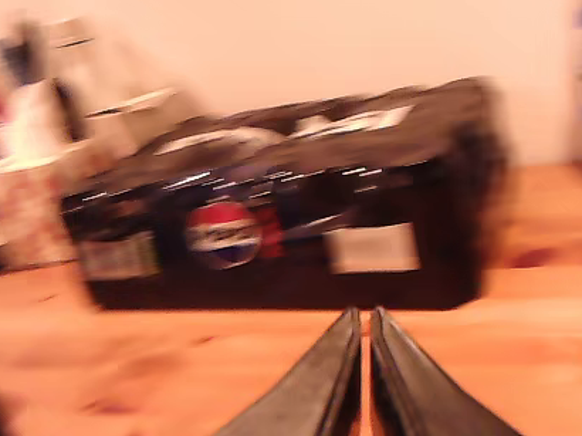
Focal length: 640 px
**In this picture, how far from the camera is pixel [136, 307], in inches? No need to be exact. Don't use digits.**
twenty-five inches

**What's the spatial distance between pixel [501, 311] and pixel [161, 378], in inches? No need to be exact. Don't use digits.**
ten inches

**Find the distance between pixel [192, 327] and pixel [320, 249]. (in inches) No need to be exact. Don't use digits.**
six inches

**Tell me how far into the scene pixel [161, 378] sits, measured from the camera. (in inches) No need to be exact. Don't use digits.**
twenty inches

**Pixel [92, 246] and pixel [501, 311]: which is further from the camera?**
pixel [92, 246]

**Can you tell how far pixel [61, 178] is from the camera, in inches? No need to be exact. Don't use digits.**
thirty inches

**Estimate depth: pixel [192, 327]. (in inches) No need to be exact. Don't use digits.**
twenty-two inches

